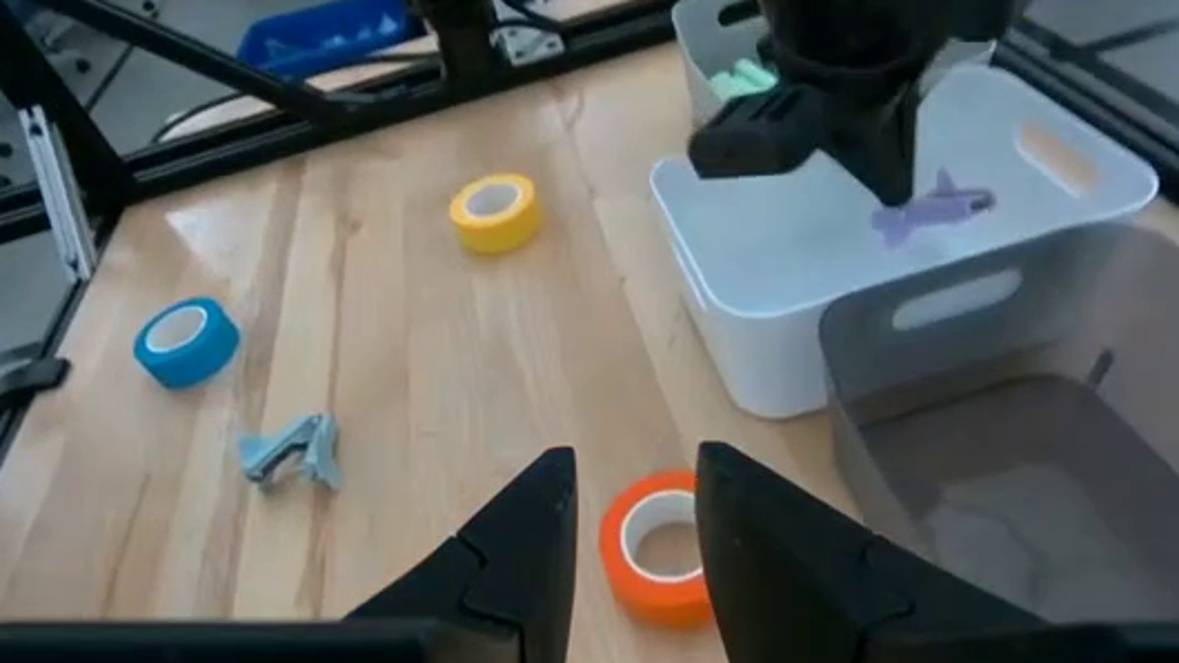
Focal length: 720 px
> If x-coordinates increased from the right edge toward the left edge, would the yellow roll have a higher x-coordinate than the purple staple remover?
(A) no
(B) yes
(B)
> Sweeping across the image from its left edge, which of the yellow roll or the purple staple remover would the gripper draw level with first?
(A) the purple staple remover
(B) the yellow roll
(B)
